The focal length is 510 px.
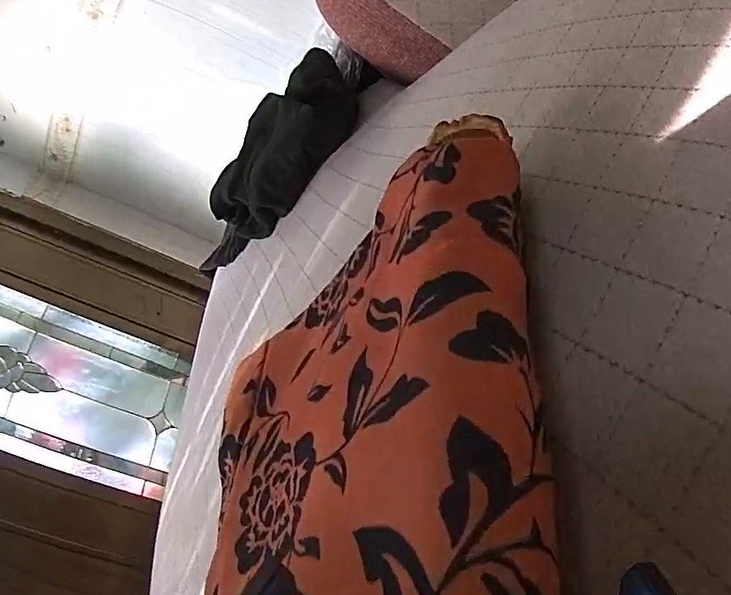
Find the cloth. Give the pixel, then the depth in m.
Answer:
[412, 441], 0.143 m

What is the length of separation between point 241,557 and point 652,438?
20.1 cm

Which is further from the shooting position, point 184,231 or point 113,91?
point 184,231

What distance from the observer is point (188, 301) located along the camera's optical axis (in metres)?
1.275

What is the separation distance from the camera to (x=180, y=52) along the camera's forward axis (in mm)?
905

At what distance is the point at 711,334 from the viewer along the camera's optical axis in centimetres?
13.2

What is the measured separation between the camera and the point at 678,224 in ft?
0.534

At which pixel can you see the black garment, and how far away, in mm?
(287, 157), 607 mm

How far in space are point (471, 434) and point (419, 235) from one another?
9.2cm

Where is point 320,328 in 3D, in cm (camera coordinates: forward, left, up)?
(29.0, 2.5, -1.7)

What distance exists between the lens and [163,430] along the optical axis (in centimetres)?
110.6

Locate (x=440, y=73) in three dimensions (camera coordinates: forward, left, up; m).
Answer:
(0.495, -0.066, 0.234)

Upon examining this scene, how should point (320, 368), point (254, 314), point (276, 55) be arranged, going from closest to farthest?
point (320, 368)
point (254, 314)
point (276, 55)

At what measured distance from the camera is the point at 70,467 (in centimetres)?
94.4

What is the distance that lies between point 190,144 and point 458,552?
45.78 inches

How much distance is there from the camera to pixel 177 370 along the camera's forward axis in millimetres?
1190

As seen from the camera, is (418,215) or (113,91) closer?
(418,215)

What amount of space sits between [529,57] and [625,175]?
0.188 m

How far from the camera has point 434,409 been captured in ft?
0.463
